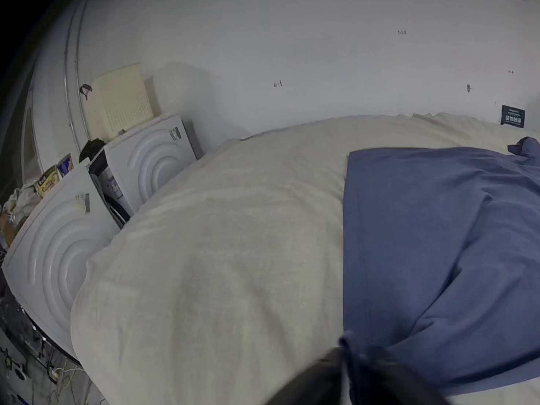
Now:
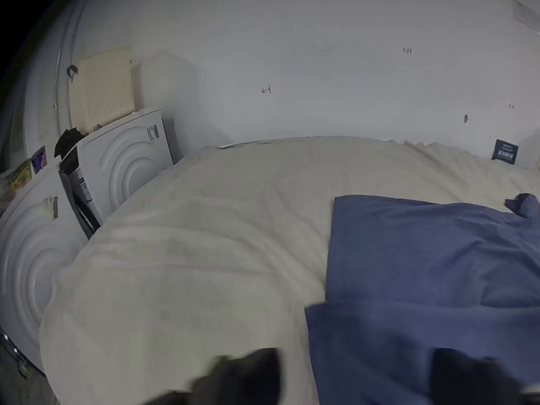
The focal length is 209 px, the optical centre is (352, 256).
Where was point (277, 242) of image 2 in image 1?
[301, 183]
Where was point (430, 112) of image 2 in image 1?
[433, 85]
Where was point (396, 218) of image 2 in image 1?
[404, 159]
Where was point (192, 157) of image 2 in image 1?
[216, 149]
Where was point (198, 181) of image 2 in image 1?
[225, 163]
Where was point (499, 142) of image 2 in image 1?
[505, 108]
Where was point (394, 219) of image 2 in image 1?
[402, 160]
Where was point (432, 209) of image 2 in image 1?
[436, 152]
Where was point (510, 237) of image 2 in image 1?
[512, 168]
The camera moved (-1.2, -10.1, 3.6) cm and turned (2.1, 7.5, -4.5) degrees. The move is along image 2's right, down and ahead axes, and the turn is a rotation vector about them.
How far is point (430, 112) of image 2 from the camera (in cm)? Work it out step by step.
Match in image 1: (433, 85)
Lens distortion: too large to triangulate
Depth by eye: about 81.1 cm
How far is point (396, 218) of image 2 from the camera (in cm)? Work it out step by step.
Match in image 1: (404, 159)
Lens distortion: too large to triangulate
Depth by eye: about 34.6 cm
